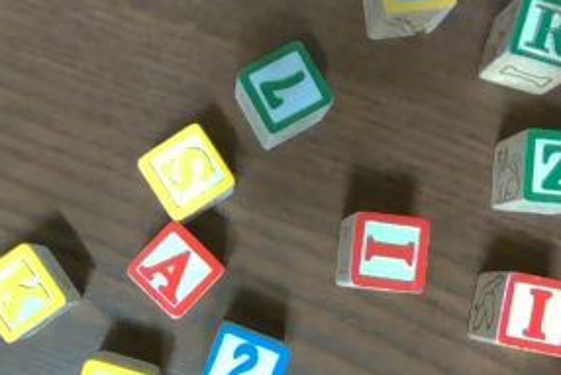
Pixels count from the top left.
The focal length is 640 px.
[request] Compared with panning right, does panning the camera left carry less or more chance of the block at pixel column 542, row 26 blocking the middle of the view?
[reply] less
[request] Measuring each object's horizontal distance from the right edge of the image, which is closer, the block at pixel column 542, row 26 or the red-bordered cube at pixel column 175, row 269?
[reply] the block
